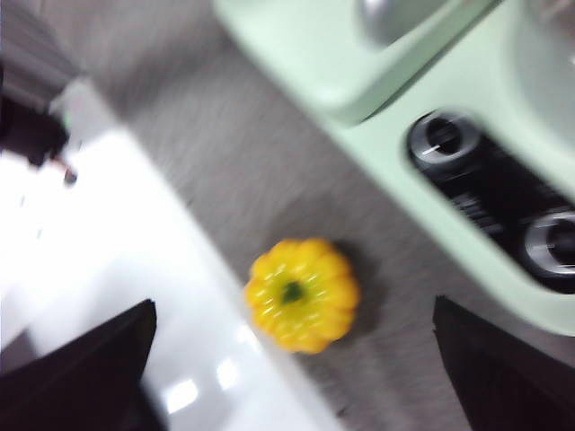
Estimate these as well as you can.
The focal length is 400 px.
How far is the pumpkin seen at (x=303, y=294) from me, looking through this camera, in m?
Around 0.278 m.

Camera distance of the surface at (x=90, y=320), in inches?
Around 15.3 in.

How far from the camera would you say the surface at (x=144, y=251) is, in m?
Around 0.385 m.

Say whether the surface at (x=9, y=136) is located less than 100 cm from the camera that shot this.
Yes.

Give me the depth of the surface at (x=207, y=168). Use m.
Around 0.379 m.

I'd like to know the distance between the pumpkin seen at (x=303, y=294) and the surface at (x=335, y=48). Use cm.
Around 16.4 cm.

